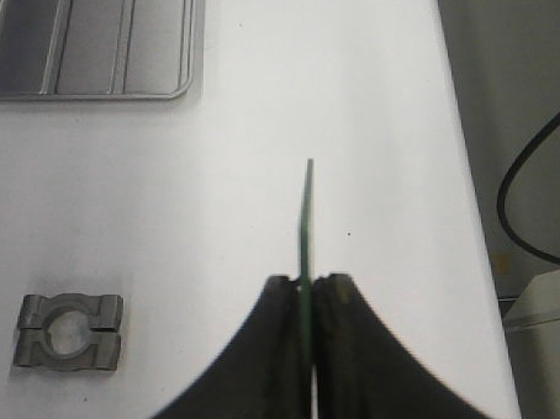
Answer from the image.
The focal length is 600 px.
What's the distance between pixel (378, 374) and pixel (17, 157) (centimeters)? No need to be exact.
36 cm.

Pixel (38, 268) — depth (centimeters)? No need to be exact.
36 cm.

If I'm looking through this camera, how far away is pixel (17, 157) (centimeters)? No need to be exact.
38 cm.

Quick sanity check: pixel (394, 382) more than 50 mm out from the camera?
Yes.

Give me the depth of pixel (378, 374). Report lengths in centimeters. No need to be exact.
8 cm.

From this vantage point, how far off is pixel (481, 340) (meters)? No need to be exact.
0.34 m.

